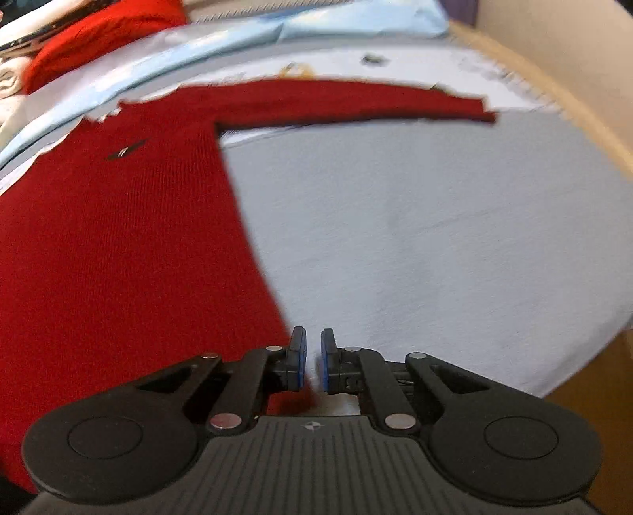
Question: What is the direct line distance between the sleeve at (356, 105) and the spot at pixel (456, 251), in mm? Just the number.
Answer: 249

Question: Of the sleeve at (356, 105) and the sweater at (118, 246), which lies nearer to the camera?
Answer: sweater

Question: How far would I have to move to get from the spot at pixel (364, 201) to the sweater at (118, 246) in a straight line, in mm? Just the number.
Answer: 259

